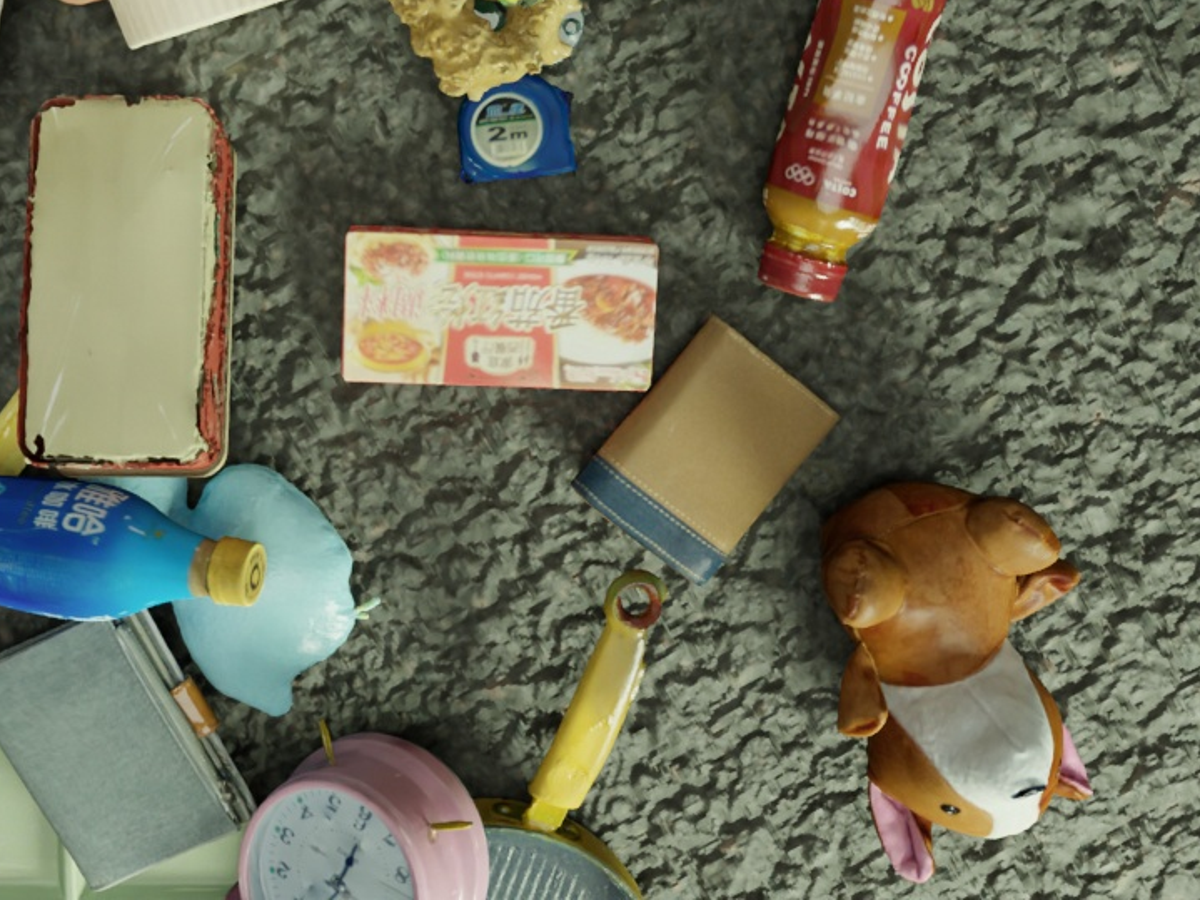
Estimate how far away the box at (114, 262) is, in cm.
69.2
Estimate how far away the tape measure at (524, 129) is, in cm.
73.7
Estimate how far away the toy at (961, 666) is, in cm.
75.5
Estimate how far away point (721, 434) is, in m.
0.753
